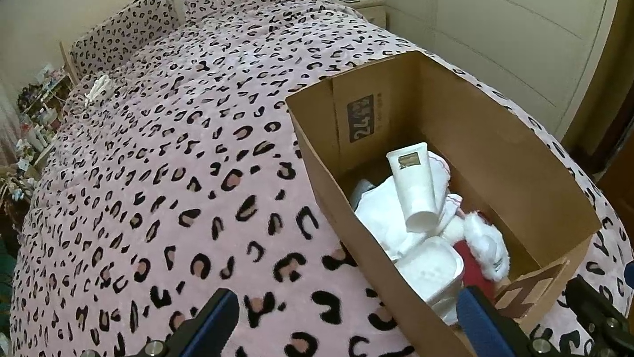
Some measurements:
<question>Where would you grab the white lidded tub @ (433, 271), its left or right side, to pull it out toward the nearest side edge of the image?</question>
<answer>Right.</answer>
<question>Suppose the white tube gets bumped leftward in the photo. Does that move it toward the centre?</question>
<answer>Yes.</answer>
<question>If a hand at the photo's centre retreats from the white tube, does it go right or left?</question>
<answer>Left.</answer>
